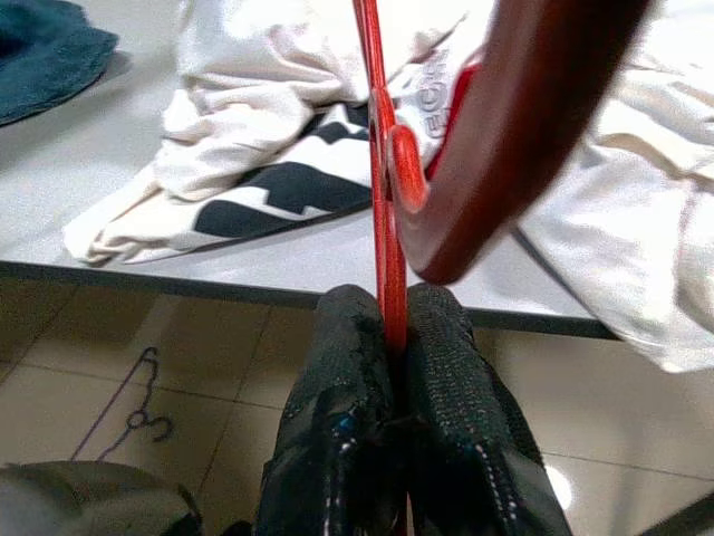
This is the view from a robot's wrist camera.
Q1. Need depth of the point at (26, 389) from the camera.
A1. 38.7 inches

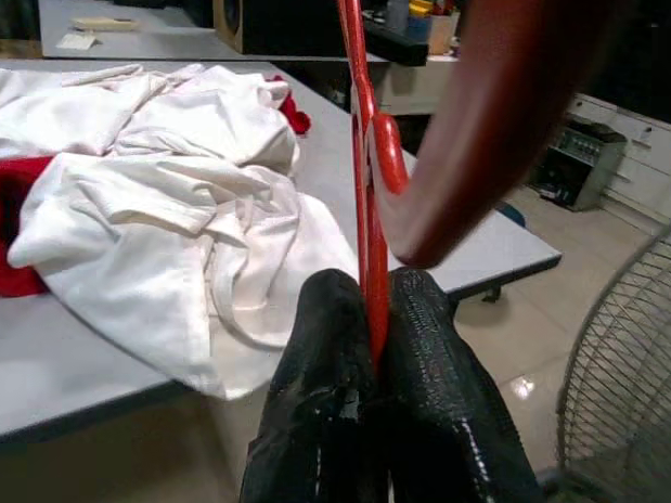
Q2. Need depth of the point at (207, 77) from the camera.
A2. 17.8 inches

